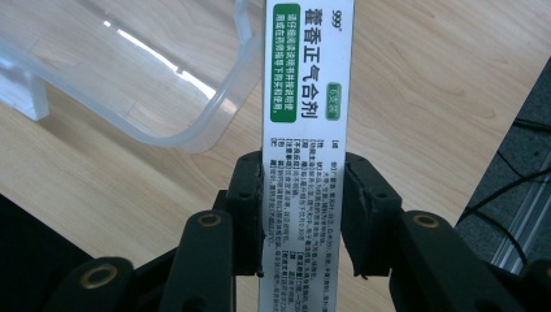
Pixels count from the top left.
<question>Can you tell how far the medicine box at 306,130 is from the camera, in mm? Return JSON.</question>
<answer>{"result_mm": 94}</answer>
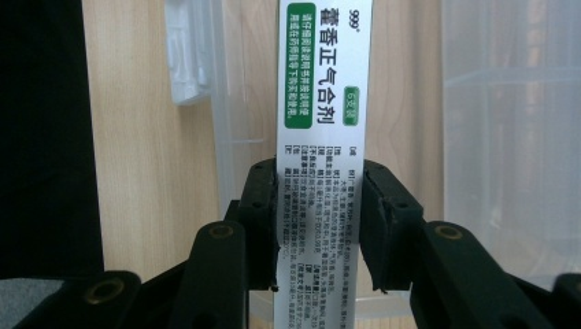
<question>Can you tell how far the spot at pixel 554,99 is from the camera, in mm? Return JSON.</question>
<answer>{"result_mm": 260}</answer>
